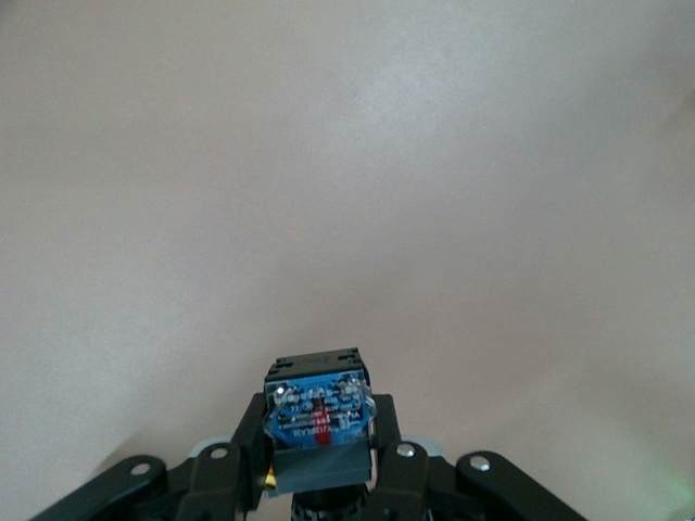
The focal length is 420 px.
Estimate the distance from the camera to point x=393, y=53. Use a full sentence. Seen from the camera, point x=393, y=53 lies at a depth of 441 mm.
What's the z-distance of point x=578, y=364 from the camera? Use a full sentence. Point x=578, y=364 lies at roughly 496 mm from the camera.
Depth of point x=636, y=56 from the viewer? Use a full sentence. Point x=636, y=56 sits 445 mm from the camera.
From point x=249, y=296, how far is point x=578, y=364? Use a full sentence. The distance from point x=249, y=296 to point x=578, y=364 is 395 mm.
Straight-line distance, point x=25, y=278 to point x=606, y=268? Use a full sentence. From point x=25, y=278 to point x=606, y=268 it is 662 mm.
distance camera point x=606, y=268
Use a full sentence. From the viewpoint of this photo, point x=606, y=268 is 479 mm away.
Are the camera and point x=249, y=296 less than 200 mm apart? No
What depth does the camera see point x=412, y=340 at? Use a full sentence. Judging by eye, point x=412, y=340 is 489 mm from the camera.
